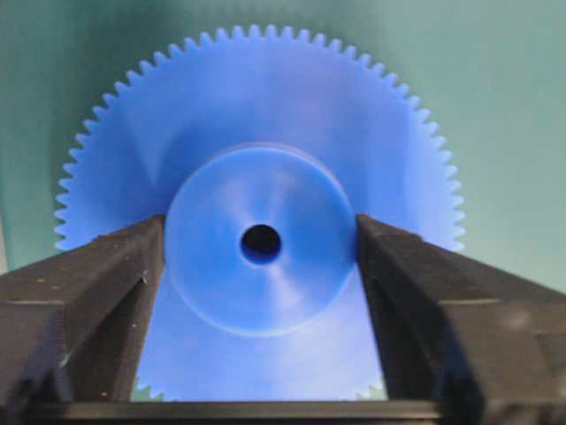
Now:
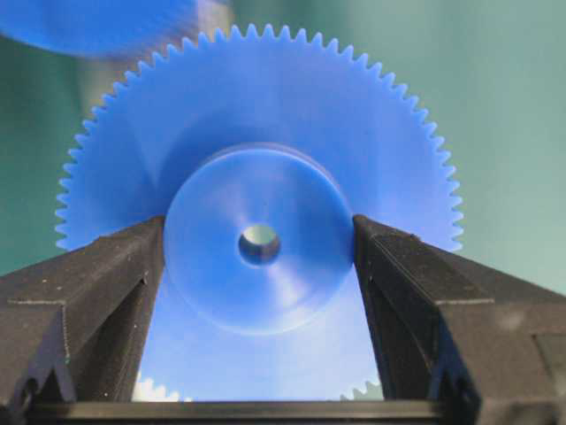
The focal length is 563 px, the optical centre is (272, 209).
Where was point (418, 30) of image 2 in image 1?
out of view
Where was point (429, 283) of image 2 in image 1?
on the gripper
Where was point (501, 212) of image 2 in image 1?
hidden
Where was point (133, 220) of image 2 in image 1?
moved
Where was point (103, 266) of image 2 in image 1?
on the gripper
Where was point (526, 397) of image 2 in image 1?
on the gripper
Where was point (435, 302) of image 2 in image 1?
on the gripper
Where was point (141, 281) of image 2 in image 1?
on the gripper
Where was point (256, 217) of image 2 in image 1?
moved
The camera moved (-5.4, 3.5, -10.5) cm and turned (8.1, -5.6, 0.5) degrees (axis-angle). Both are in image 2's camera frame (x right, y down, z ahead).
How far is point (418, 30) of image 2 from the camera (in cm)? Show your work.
In image 1: out of view, so can't triangulate
Estimated depth ≈ 26.8 cm
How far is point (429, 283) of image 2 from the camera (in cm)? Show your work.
In image 1: it moves with the camera, so can't triangulate
Estimated depth ≈ 10.5 cm
